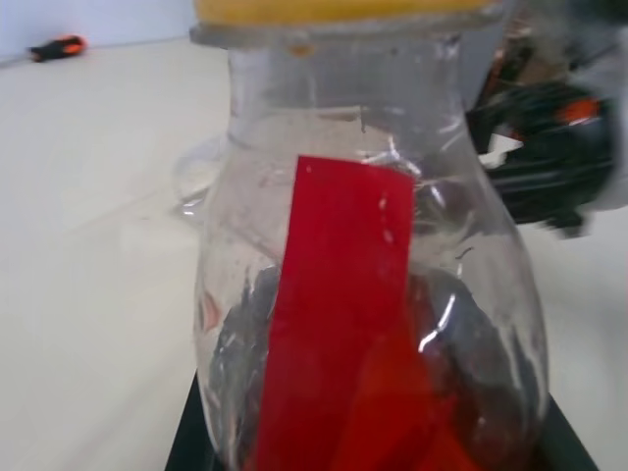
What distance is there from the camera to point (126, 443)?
0.513 feet

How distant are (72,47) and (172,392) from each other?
1.883 ft

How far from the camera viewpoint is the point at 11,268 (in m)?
0.217

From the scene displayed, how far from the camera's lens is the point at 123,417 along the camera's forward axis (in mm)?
164

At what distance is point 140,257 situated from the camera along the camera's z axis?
24.1 centimetres

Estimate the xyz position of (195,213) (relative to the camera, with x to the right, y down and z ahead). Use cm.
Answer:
(-8.7, -1.7, 28.3)

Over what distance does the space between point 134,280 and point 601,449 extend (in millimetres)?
260

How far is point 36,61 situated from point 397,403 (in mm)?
643

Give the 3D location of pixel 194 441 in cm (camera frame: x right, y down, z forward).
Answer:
(-1.8, 3.2, 5.9)

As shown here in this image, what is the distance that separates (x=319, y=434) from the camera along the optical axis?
0.052 metres

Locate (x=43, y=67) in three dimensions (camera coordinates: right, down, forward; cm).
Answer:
(-34.9, -22.0, 49.3)

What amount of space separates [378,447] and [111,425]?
0.154 m

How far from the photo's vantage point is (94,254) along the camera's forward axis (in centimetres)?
23.7

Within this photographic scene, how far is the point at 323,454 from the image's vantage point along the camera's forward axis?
0.050 metres

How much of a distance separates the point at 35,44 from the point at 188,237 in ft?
1.586

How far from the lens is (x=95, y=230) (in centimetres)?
25.5

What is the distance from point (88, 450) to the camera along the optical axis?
152mm
